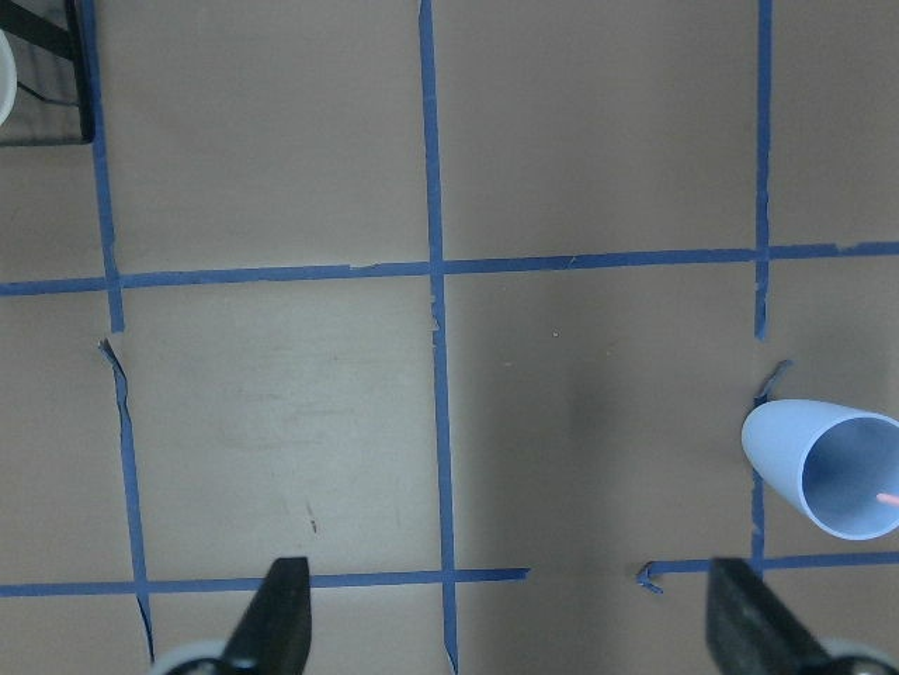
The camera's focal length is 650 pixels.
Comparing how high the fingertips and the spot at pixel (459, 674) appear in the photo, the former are higher.
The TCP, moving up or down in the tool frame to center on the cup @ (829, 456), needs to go 6.1 centimeters down.
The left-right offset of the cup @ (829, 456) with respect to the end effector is 25.6 centimeters to the right.
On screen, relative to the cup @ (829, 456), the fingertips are lower.
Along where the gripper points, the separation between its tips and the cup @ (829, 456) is 30.5 centimeters.
